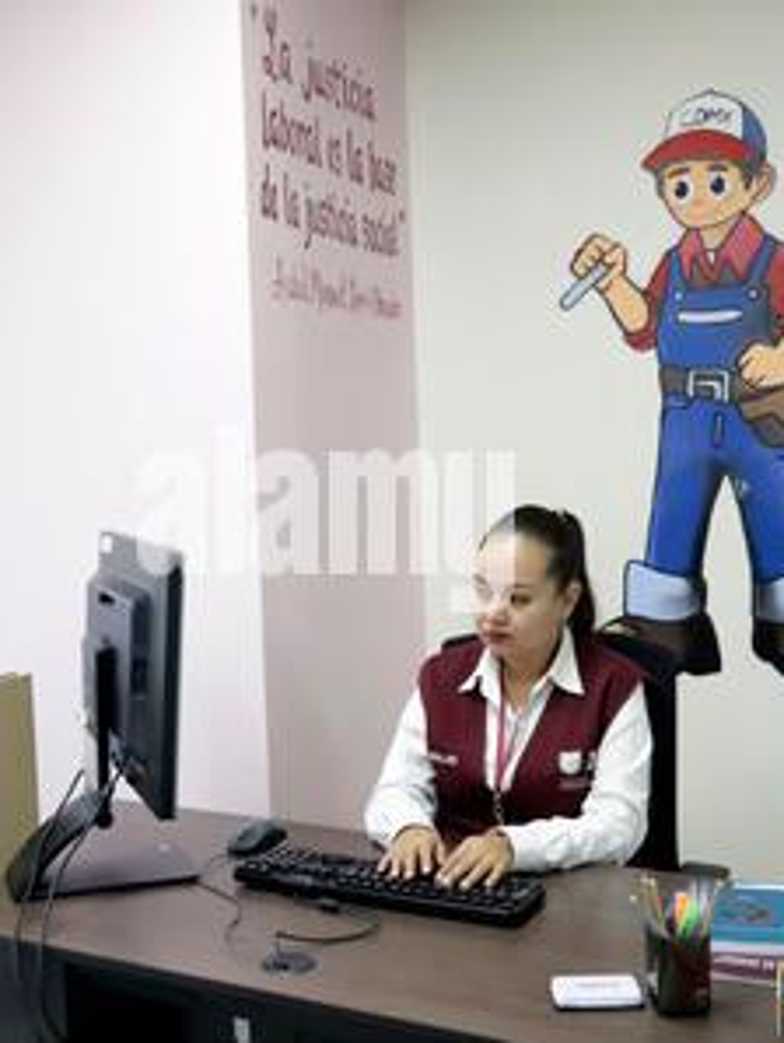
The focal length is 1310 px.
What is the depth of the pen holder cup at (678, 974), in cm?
140.5
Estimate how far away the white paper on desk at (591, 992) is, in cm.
144.3
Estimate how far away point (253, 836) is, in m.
2.020
